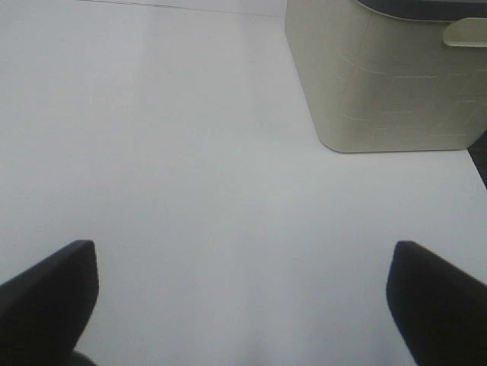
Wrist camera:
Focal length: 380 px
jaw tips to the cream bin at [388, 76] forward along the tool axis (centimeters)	28
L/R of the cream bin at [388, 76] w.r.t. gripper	right
